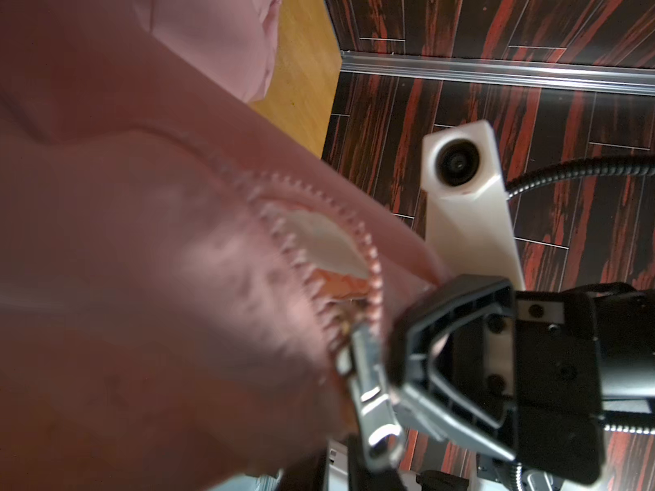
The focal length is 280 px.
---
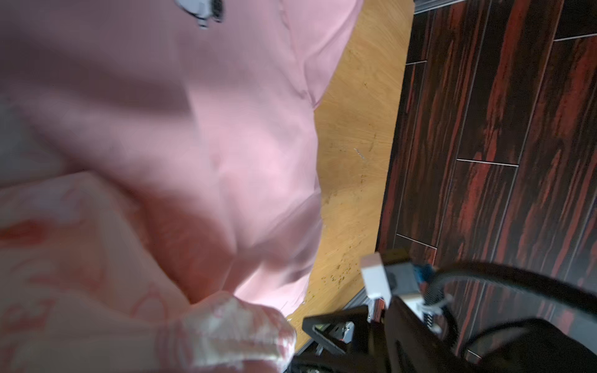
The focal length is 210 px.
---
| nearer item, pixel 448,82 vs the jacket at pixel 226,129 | the jacket at pixel 226,129 |
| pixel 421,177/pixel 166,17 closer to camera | pixel 166,17 |
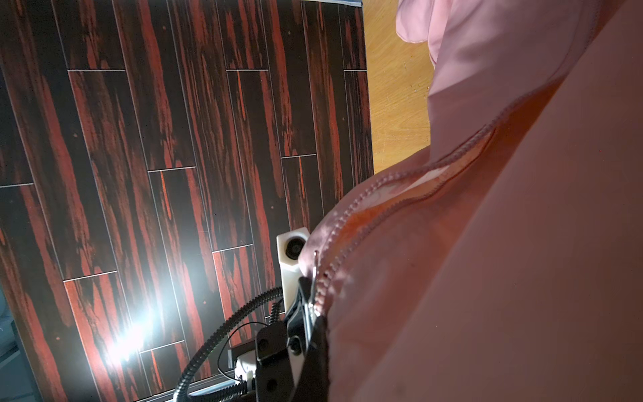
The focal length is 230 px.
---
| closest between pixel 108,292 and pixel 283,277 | pixel 283,277 |
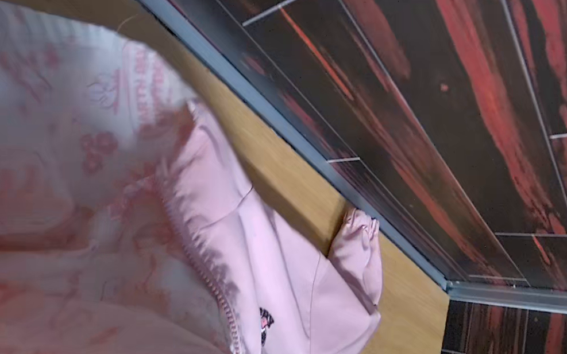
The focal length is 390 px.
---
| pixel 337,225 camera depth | 0.55 m |
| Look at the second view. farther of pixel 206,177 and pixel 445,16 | pixel 445,16 |
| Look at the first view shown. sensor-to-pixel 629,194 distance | 0.56 m |
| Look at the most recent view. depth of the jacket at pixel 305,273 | 0.44 m |
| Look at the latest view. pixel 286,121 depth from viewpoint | 0.52 m |
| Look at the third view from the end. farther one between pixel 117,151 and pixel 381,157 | pixel 381,157 |
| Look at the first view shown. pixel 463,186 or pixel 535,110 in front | pixel 463,186 |
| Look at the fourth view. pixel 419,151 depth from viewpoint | 0.47 m |
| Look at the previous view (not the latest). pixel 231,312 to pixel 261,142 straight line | 0.48 m |
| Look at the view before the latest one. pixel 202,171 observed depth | 0.61 m |
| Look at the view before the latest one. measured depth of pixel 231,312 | 0.68 m |
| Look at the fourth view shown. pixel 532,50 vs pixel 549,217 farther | pixel 549,217 |
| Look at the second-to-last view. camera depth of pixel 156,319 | 0.62 m |
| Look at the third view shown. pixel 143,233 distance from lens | 0.59 m |
